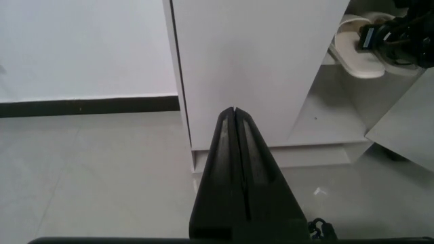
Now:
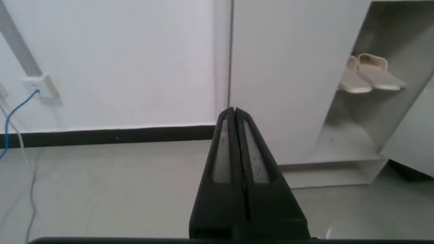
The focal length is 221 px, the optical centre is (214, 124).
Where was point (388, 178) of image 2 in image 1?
[374, 159]
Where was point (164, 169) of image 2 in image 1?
[128, 145]
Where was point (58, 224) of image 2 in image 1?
[11, 204]
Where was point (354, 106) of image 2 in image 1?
[346, 77]
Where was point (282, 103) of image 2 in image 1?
[244, 80]
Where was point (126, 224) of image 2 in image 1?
[83, 205]
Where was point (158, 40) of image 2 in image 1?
out of view
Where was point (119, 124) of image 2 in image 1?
[78, 94]
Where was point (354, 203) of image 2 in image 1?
[333, 187]
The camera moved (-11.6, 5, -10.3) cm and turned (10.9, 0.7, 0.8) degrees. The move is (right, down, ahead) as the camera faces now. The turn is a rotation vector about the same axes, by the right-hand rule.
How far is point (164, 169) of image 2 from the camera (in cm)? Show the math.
Same point in image 1: (128, 145)
Lens distortion: small
Without the rotation = (128, 145) rotated by (-10.9, -0.7, -0.8) degrees = (122, 190)
Shift in x = 122 - 164 = -42 px
Pixels from centre = 122 - 214 = -92 px
Depth = (focal length * move right - pixels from centre * move ahead) / shift = (221 * (-11.6) - (-92) * (-10.3)) / (-42) = (-2563.6 - 947.6) / (-42) = -3511.2 / (-42) = 83.6 cm
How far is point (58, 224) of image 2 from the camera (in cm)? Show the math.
Same point in image 1: (11, 204)
Lens distortion: small
Without the rotation = (11, 204) rotated by (-10.9, -0.7, -0.8) degrees = (-13, 260)
Shift in x = -13 - 58 = -71 px
Pixels from centre = -13 - 214 = -227 px
Depth = (focal length * move right - pixels from centre * move ahead) / shift = (221 * (-11.6) - (-227) * (-10.3)) / (-71) = (-2563.6 - 2338.1) / (-71) = -4901.7 / (-71) = 69.0 cm
